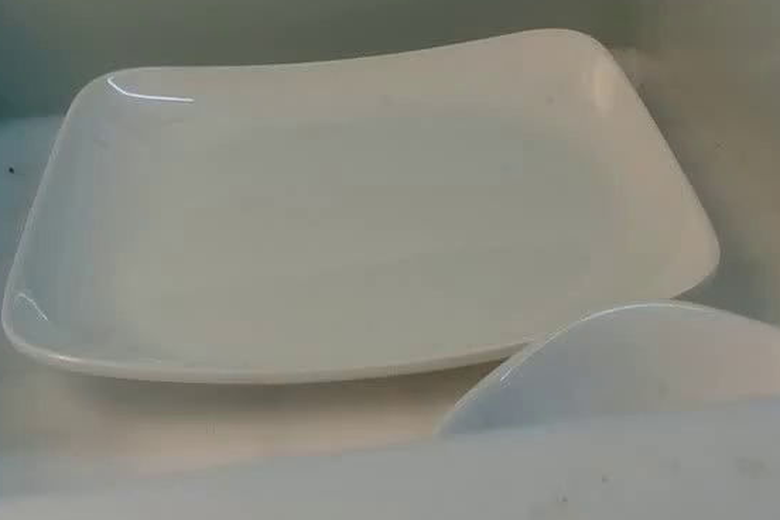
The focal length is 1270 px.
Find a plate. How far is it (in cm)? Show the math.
Pixel: (346, 219)
Edge pixels: (20, 245), (686, 181)
Size in the image = sqrt((686 - 20)^2 + (245 - 181)^2) = 669 px
Actual size: about 23.3 cm
Distance = focal length * actual size / size in the image = 1270 * 23.3 / 669 = 44.2 cm
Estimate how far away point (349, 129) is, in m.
0.52
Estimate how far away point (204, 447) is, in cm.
36.7
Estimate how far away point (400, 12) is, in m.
0.60
